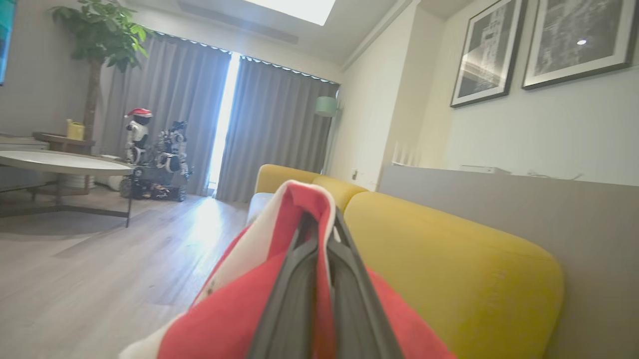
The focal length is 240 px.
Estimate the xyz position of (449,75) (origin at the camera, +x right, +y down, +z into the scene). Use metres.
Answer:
(0.966, -0.866, 1.792)

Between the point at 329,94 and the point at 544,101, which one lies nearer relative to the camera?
the point at 544,101

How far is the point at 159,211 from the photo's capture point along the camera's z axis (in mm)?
2401

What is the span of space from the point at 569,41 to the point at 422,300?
4.243 ft

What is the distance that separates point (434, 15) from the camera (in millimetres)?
1918

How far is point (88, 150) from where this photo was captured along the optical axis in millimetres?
2362

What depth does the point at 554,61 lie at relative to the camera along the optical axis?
105.2 cm

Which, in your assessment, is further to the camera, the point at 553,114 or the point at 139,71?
the point at 139,71

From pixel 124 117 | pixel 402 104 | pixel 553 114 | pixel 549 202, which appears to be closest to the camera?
pixel 549 202

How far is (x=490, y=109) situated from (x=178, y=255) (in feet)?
7.04

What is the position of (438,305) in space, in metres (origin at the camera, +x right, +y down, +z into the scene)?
(0.365, 0.353, 0.740)

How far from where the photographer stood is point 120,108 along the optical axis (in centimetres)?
313.9

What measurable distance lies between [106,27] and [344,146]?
2.73 m

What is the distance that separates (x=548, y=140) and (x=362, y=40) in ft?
8.34

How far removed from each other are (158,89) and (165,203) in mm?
1678

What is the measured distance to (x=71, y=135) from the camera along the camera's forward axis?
85.61 inches

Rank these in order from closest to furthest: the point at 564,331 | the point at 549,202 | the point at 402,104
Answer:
1. the point at 564,331
2. the point at 549,202
3. the point at 402,104

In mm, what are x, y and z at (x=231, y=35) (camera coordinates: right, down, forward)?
(-1237, -2183, 3364)

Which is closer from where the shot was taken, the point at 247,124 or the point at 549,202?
the point at 549,202

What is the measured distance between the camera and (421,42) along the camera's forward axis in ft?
6.31

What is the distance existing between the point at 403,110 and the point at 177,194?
2689 mm

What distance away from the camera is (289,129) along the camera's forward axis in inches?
146.23

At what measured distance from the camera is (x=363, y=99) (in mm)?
2659
